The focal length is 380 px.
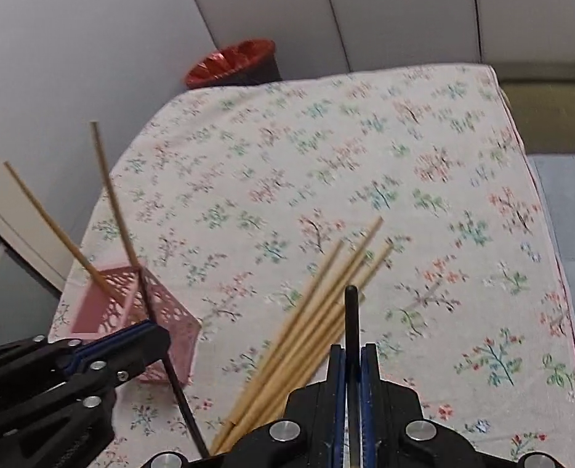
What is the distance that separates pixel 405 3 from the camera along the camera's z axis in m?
0.886

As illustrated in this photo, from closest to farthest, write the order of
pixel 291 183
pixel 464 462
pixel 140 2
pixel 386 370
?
pixel 464 462, pixel 386 370, pixel 291 183, pixel 140 2

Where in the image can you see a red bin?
(233, 61)

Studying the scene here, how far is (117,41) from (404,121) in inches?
28.44

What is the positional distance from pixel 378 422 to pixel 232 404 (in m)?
0.259

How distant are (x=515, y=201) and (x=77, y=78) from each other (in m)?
0.824

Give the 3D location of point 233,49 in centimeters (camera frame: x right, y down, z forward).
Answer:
(-18.2, -55.7, 105.2)

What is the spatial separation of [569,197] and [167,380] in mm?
812

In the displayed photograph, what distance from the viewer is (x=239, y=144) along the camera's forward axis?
56.7cm

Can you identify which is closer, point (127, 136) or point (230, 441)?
point (230, 441)

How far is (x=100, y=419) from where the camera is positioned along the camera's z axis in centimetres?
11.8

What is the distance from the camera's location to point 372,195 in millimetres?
401

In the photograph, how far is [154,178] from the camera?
1.966 ft

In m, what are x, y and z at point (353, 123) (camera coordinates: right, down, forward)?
(0.085, -0.152, 0.499)

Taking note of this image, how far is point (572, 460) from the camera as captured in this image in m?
0.165

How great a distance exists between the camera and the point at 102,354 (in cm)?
16.4

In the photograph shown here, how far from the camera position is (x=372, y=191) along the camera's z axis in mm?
405

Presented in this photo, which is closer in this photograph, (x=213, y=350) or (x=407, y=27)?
(x=213, y=350)
